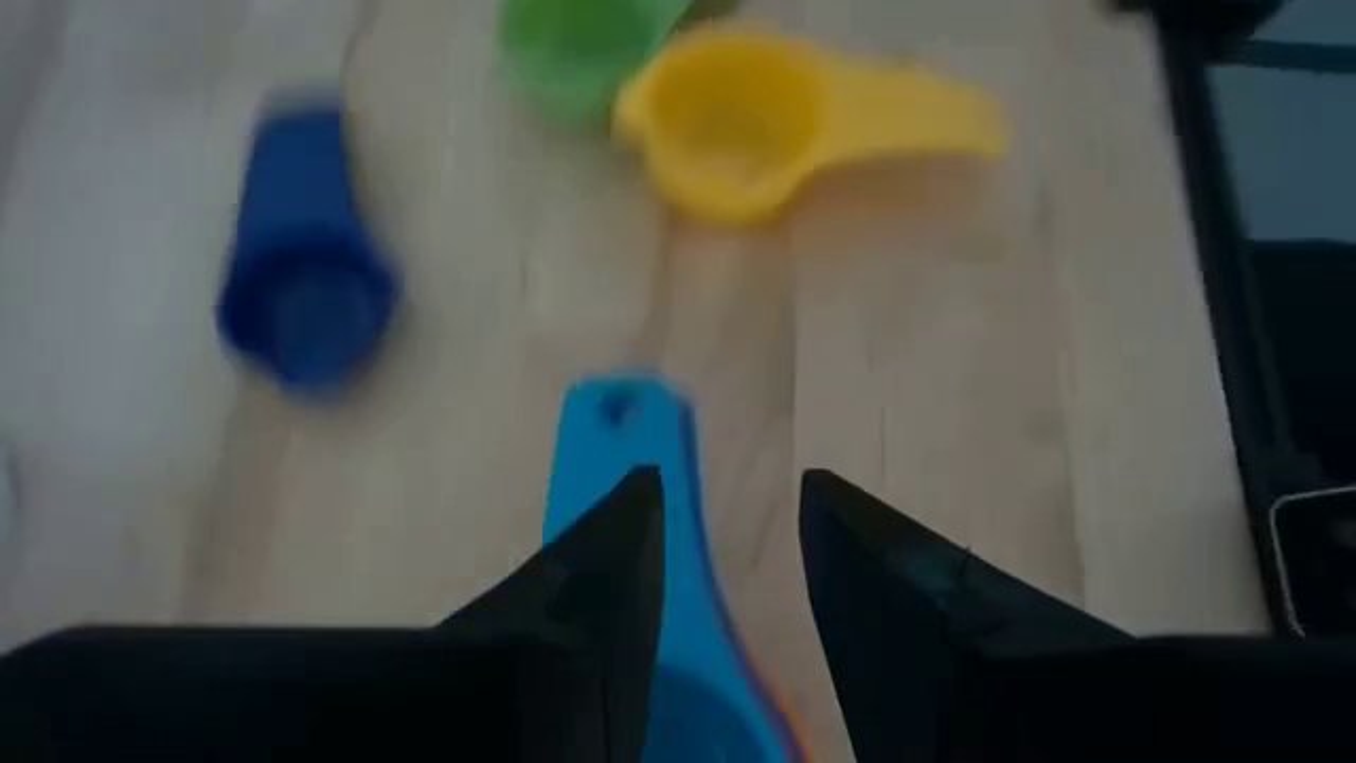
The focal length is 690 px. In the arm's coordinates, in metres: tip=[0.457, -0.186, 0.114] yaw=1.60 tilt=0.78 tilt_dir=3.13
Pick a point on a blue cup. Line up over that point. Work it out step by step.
Blue cup: pixel (312, 285)
Going straight down, the gripper lands at: (705, 601)
Offset right in the picture: about -0.129 m
Offset up in the picture: about 0.097 m
Picture right, in the arm's axes = (cos(yaw), sin(yaw)) = (cos(1.60), sin(1.60)) = (-0.029, 1.000)
Picture up, in the arm's axes = (-sin(yaw), cos(yaw)) = (-1.000, -0.029)
Move = offset right * picture right + offset up * picture up = -0.129 * (-0.029, 1.000) + 0.097 * (-1.000, -0.029) = (-0.093, -0.132) m
New position = tip + move = (0.457, -0.186) + (-0.093, -0.132) = (0.364, -0.318) m
Length of the move = sqrt((-0.093)^2 + (-0.132)^2) = 0.161 m
Already lined up (within 0.02 m)? 0.161 >= 0.02, so no
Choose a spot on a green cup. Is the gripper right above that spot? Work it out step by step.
Green cup: pixel (577, 43)
Going straight down, the gripper lands at: (705, 601)
Offset right in the picture: about -0.048 m
Offset up in the picture: about 0.199 m
Picture right, in the arm's axes = (cos(yaw), sin(yaw)) = (cos(1.60), sin(1.60)) = (-0.029, 1.000)
Picture up, in the arm's axes = (-sin(yaw), cos(yaw)) = (-1.000, -0.029)
Move = offset right * picture right + offset up * picture up = -0.048 * (-0.029, 1.000) + 0.199 * (-1.000, -0.029) = (-0.198, -0.054) m
New position = tip + move = (0.457, -0.186) + (-0.198, -0.054) = (0.259, -0.240) m
Length of the move = sqrt((-0.198)^2 + (-0.054)^2) = 0.205 m
Lined up (within 0.02 m)? 0.205 >= 0.02, so no
